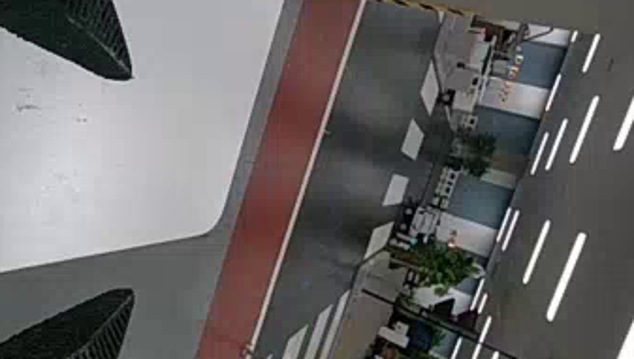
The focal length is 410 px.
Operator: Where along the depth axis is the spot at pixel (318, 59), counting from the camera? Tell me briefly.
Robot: Somewhere near 2.68m.
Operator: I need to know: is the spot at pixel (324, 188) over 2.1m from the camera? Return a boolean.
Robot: True
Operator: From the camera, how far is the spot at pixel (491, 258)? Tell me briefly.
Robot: Looks like 13.05m.
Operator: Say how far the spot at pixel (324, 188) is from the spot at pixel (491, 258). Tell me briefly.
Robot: 11.11m or so.
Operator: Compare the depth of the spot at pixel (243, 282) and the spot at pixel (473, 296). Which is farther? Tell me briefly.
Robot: Looks like the spot at pixel (473, 296).
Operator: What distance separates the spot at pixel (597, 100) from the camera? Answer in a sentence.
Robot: The spot at pixel (597, 100) sits about 7.76m away.
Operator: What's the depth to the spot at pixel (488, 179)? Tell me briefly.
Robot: Estimated at 13.33m.
